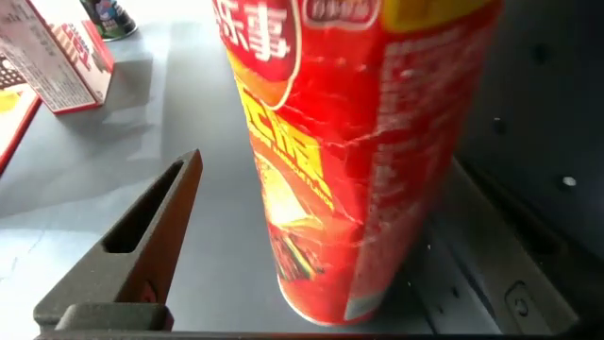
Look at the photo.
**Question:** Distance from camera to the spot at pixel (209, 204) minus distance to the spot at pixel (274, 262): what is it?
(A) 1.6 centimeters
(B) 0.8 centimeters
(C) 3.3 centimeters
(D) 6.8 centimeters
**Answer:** C

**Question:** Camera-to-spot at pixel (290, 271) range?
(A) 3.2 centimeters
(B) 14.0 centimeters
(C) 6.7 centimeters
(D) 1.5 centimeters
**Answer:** B

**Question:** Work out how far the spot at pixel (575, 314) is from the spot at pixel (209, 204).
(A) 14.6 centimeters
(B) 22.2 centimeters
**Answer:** B

